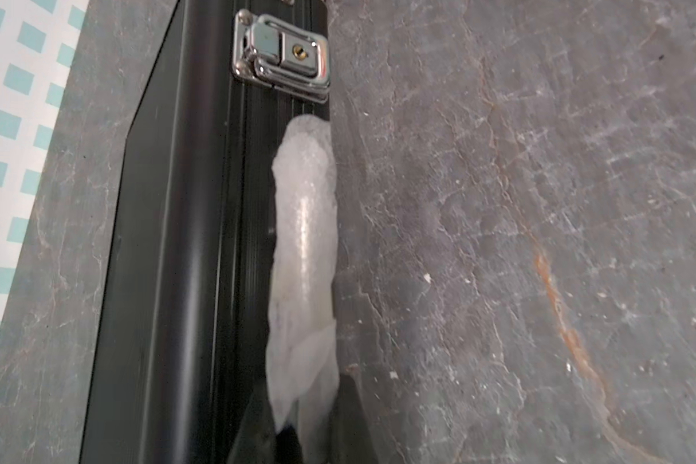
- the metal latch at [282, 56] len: 3.2 centimetres
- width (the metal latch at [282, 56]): 2.2 centimetres
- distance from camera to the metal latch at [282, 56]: 12.0 centimetres
